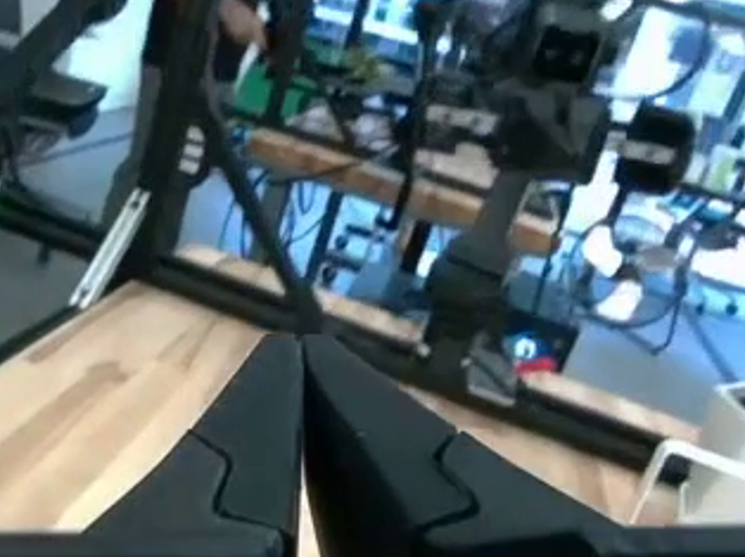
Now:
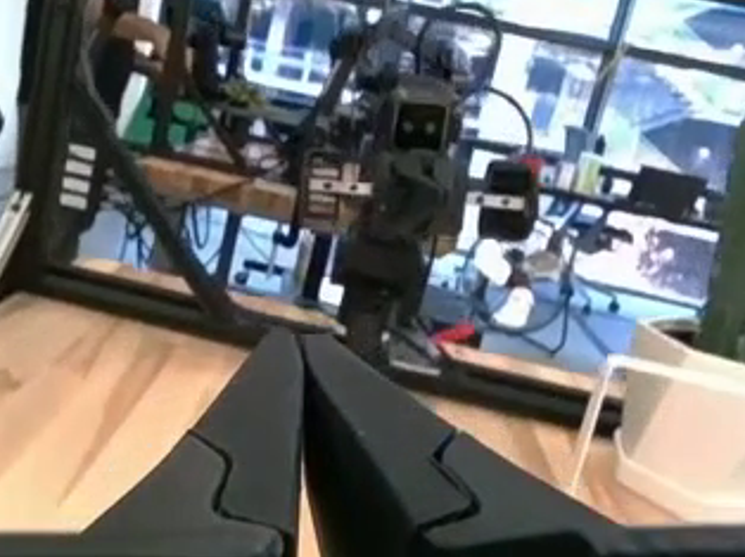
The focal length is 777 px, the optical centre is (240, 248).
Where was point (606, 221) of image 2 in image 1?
[735, 218]
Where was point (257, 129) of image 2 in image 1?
[372, 100]
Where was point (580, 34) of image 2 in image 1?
[737, 5]
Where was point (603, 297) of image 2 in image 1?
[721, 297]
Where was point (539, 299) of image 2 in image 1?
[649, 294]
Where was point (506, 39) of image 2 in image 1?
[651, 9]
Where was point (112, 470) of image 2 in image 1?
hidden
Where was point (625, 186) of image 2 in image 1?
out of view
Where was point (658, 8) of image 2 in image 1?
out of view
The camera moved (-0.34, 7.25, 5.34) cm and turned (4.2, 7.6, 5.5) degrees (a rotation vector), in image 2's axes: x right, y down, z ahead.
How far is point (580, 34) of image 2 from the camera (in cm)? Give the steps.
Same point in image 1: (737, 5)
Lens distortion: too large to triangulate
Depth by eye ~ 442.5 cm
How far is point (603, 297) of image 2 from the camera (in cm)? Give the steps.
Same point in image 1: (721, 297)
Lens distortion: small
Corrected for the turn = (721, 297) rotated by (-4.2, -7.6, -5.5) degrees = (595, 310)
Parallax in y = 310 - 297 = 13 px
Pixels from centre = 310 - 248 = 62 px
Depth = (focal length * move down - pixels from centre * move ahead) / parallax = (777 * 7.25 - 62 * 5.34) / 13 = (5633.25 - 331.08) / 13 = 5302.17 / 13 = 407.9 cm
